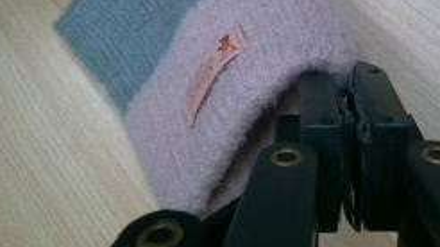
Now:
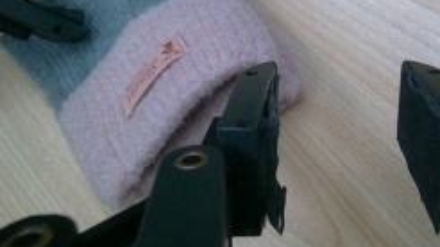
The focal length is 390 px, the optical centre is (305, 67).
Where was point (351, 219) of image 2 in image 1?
hidden
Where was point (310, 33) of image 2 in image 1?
[372, 27]
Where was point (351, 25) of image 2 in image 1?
[418, 22]
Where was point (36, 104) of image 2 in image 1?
[72, 83]
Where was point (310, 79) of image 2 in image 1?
hidden
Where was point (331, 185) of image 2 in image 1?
hidden
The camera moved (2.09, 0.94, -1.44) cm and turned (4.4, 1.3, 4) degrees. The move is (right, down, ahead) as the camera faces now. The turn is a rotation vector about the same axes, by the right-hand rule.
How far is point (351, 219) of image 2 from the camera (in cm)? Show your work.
Same point in image 1: hidden, so can't triangulate
Depth ≈ 14.8 cm
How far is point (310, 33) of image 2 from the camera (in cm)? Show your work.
Same point in image 1: (372, 27)
Lens distortion: small
Without the rotation = (372, 27) rotated by (-4.4, -1.3, -4) degrees = (361, 53)
Shift in x = 361 − 310 = 51 px
Pixels from centre = 361 − 305 = 56 px
Depth = (focal length × move right − pixels from centre × move ahead) ÷ shift = (390 × 2.09 − 56 × (-1.44)) ÷ 51 = (815.1 − (-80.64)) ÷ 51 = 895.74 ÷ 51 = 17.6 cm
